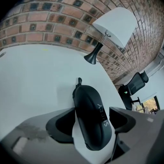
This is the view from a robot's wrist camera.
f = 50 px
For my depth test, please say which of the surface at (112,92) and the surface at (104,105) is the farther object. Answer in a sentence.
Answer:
Of the pair the surface at (112,92) and the surface at (104,105), the one farther out is the surface at (112,92).
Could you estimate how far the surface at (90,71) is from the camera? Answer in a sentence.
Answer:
In this image, the depth of the surface at (90,71) is roughly 0.248 metres.
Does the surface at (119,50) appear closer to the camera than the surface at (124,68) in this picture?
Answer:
Yes.
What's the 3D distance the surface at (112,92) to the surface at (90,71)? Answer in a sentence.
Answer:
The direct distance between the surface at (112,92) and the surface at (90,71) works out to 0.165 metres.
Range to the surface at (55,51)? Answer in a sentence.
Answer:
The surface at (55,51) appears at a camera distance of 0.231 metres.
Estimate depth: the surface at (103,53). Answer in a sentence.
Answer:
Looking through the camera, the surface at (103,53) is about 0.394 metres away.
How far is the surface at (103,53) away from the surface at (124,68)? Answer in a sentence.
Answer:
The vector from the surface at (103,53) to the surface at (124,68) has a length of 0.712 metres.
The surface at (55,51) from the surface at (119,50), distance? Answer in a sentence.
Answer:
A string stretched from the surface at (55,51) to the surface at (119,50) would measure 0.601 metres.
